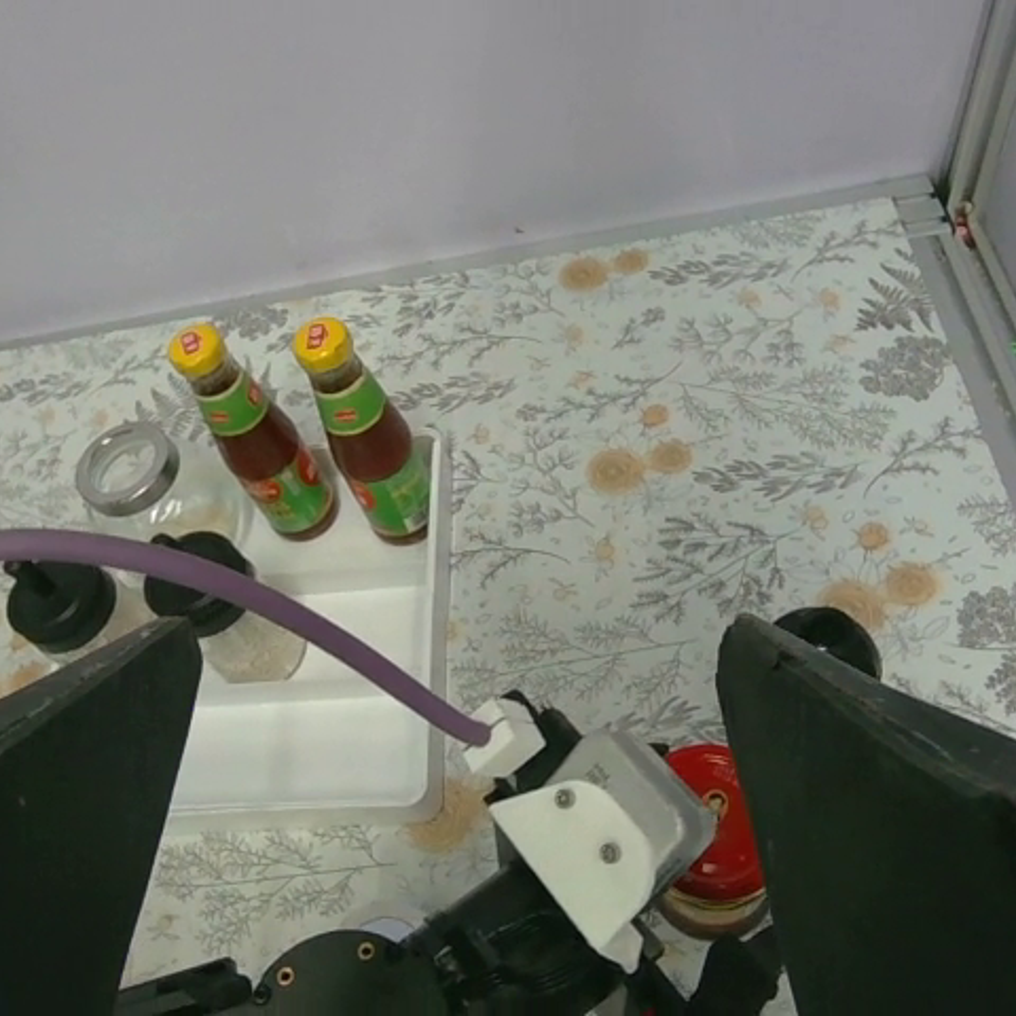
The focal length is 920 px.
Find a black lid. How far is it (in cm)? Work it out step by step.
Pixel: (64, 593)
Endpoints: (7, 606), (115, 606)
Apparent size = 115 - 7 = 108 px
Real size ~ 6.6 cm
Depth = focal length * real size / apparent size = 920 * 6.6 / 108 = 56.2 cm
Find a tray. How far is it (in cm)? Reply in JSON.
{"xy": [314, 752], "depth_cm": 58.7}
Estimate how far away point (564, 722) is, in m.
0.281
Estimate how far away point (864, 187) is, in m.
0.756
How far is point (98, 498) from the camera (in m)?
0.604
